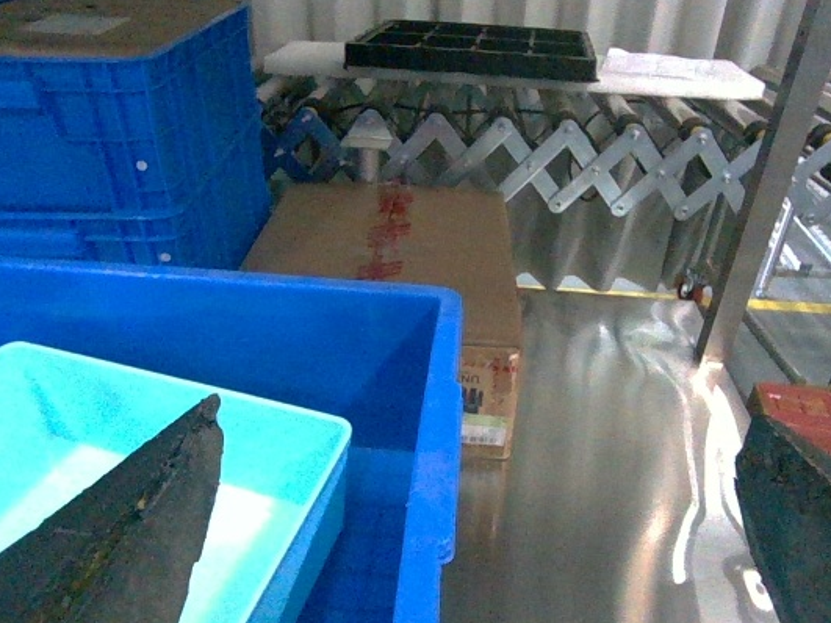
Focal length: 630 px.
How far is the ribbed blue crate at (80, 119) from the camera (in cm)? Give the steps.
Physical size ≈ 15.5 cm
Edge pixels: (72, 58), (94, 211)
Apparent size = √((94 - 72)² + (211 - 58)²) = 155 px
Depth = focal length × physical size / apparent size = 630 × 15.5 / 155 = 63.0 cm
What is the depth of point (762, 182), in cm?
84.8
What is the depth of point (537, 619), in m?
0.650
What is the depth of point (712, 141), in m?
1.051
